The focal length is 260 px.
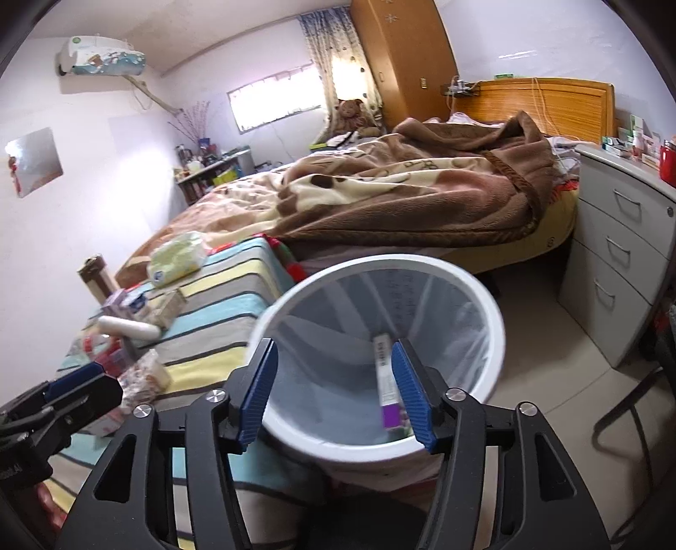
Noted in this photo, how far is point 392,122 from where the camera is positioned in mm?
2098

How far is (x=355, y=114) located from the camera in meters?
2.192

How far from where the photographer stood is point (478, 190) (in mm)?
552

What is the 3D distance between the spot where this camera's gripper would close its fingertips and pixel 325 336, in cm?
22.0

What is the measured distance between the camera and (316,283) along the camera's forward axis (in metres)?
0.322

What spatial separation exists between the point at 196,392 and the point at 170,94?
10.829ft

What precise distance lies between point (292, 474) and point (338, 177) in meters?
0.768

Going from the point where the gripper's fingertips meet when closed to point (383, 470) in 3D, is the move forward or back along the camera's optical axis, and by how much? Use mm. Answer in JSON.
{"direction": "forward", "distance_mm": 42}

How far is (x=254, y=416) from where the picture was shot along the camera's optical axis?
0.265ft

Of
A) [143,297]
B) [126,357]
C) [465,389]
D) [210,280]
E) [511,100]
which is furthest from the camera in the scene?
[511,100]

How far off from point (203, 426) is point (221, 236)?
739mm

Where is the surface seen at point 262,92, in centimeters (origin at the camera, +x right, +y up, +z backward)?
(-73.3, 198.1, -215.5)

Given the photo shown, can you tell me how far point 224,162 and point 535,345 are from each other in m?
2.680

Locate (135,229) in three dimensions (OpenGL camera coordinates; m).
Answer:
(-1.507, 0.388, -1.562)

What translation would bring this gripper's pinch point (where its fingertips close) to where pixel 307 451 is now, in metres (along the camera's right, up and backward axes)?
(-0.017, -0.079, -0.019)

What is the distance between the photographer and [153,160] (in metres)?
1.807

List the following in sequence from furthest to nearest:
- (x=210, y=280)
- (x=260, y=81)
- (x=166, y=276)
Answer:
(x=260, y=81), (x=166, y=276), (x=210, y=280)

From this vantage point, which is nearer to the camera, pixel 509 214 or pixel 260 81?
pixel 509 214

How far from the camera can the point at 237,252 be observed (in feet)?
1.603

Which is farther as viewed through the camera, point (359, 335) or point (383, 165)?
point (383, 165)

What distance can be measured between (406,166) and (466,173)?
0.257 metres

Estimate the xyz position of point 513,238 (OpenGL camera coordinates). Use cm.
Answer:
(42.5, 9.8, -49.4)

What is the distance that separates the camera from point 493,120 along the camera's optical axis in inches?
46.69

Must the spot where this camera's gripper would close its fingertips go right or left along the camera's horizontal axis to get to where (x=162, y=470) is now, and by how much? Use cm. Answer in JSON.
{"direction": "left", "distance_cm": 5.2}

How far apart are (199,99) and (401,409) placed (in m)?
3.189

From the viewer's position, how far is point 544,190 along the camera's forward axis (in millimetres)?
470
